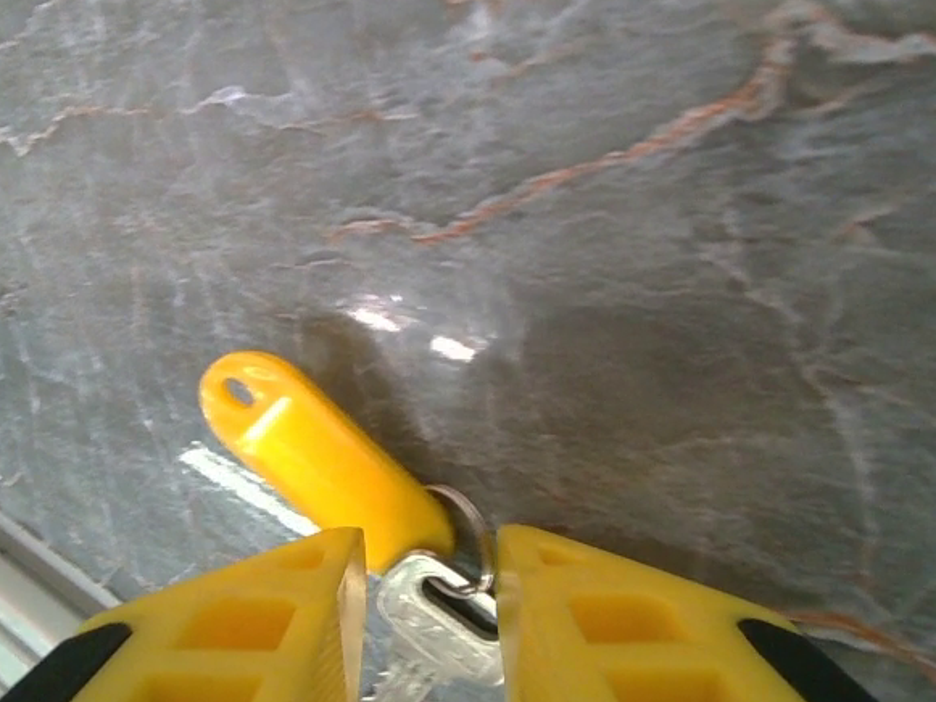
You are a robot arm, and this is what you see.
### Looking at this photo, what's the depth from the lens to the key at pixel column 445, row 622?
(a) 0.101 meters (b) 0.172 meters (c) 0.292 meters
a

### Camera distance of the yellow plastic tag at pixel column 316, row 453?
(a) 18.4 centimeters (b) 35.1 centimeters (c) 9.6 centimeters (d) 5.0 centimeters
c

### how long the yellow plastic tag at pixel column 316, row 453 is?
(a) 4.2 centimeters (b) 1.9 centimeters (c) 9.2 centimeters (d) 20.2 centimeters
a

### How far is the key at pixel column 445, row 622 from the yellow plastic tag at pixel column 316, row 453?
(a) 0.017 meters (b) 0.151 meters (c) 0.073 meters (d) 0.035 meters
d

